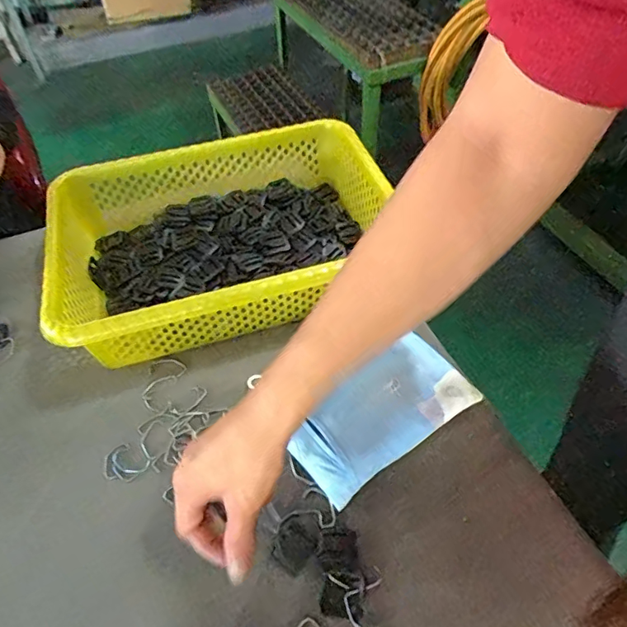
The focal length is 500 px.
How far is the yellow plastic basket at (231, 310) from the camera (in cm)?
54.2
